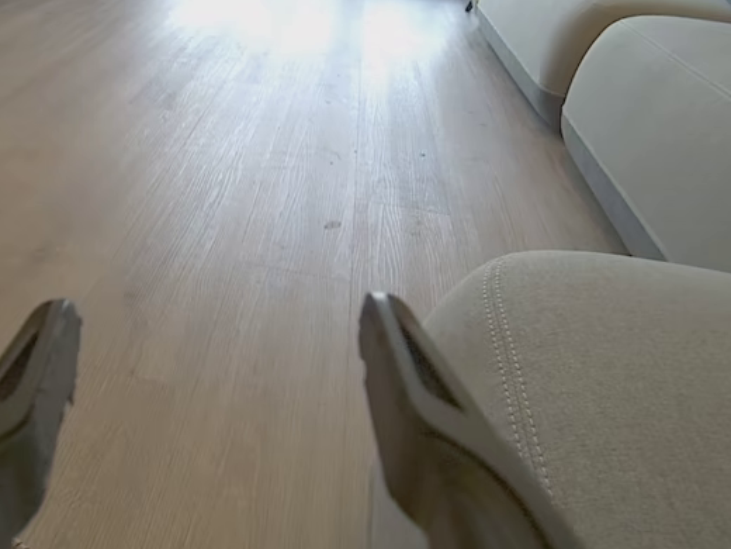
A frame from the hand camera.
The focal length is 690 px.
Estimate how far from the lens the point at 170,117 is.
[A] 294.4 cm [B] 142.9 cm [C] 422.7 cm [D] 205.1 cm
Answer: B
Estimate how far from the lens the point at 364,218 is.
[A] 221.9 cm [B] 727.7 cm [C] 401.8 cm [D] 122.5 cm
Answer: D
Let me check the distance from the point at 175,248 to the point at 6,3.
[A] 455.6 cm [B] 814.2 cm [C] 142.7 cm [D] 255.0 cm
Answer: C
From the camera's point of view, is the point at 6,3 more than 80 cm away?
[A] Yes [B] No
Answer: A
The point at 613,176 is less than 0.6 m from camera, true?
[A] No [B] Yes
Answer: A
